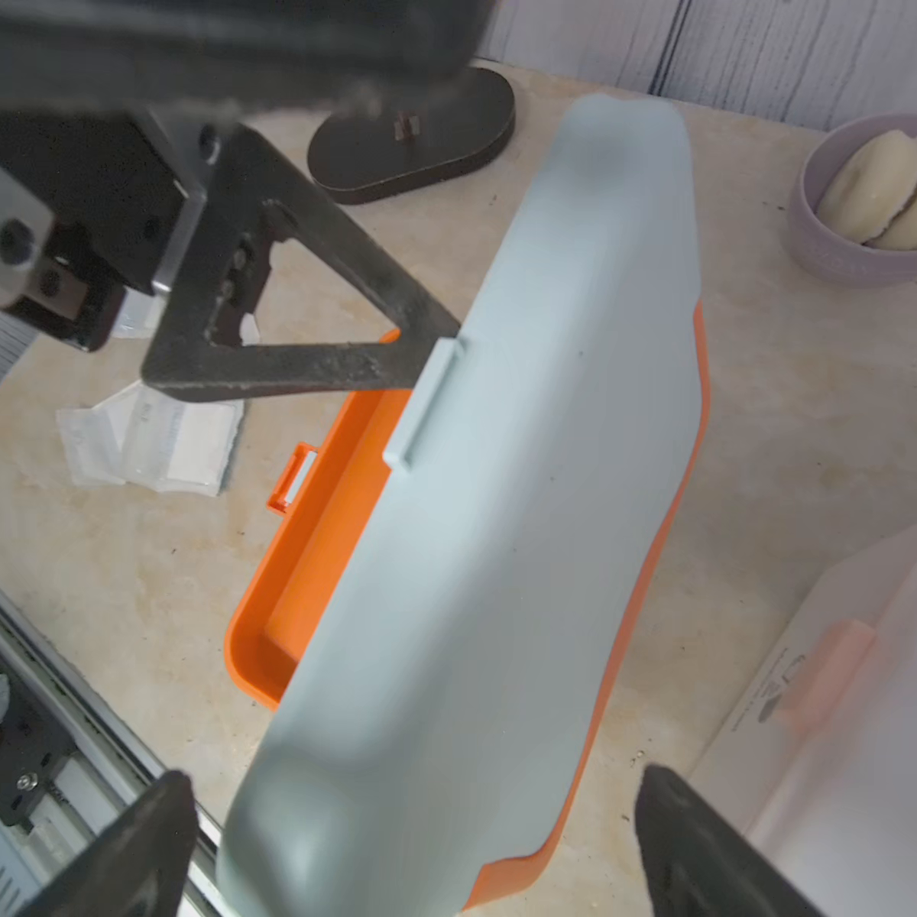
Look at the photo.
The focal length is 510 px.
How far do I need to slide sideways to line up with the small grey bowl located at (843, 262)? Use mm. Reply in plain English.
Just about 279 mm right.
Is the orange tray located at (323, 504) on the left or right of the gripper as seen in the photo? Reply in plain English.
Left, as far as I can tell.
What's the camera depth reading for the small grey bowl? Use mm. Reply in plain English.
Maybe 341 mm.
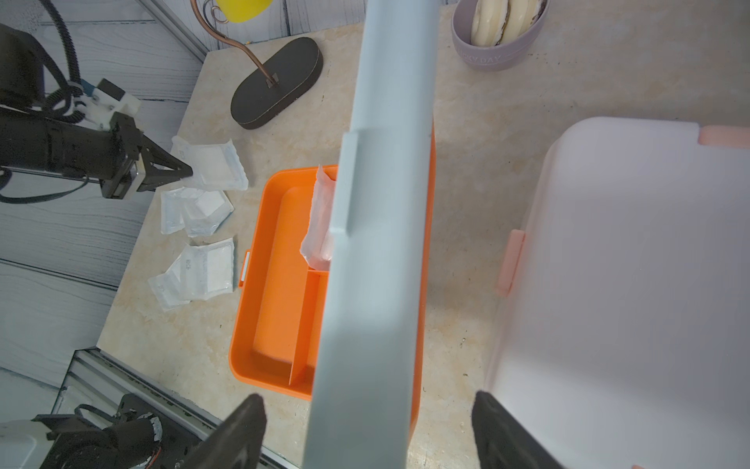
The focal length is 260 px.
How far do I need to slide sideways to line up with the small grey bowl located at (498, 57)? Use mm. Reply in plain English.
Just about 162 mm right.
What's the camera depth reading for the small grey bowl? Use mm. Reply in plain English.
Maybe 338 mm.
